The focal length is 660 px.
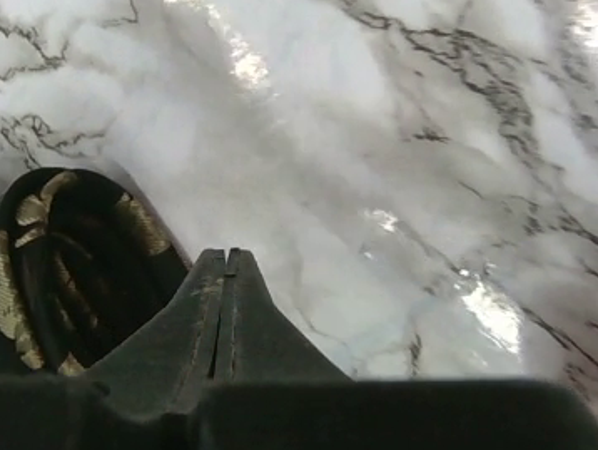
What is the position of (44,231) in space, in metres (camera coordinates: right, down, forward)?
(-0.062, 0.002, 0.157)

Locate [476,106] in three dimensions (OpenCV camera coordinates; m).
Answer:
(0.043, -0.029, 0.162)

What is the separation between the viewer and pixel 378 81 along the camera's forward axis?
164mm

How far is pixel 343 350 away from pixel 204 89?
0.087 meters

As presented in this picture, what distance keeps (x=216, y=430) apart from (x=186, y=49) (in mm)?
152

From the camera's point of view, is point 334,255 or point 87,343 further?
point 334,255

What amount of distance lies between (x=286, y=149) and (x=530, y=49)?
65 millimetres

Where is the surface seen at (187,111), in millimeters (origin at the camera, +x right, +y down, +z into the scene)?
(-31, -32, 179)

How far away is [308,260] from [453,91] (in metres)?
0.062

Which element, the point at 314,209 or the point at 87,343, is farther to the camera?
the point at 314,209

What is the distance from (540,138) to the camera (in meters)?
0.162

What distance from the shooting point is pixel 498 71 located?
0.516ft

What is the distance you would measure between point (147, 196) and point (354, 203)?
6.1cm

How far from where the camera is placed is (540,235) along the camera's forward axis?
172mm

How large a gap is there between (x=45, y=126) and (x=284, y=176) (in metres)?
0.074

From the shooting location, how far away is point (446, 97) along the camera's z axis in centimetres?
16.3

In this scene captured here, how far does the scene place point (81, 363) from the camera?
15.5 cm

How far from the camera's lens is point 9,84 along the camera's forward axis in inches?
7.37

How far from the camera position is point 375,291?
0.189 meters

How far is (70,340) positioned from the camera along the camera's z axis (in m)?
0.156

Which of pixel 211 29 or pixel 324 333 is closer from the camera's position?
pixel 211 29
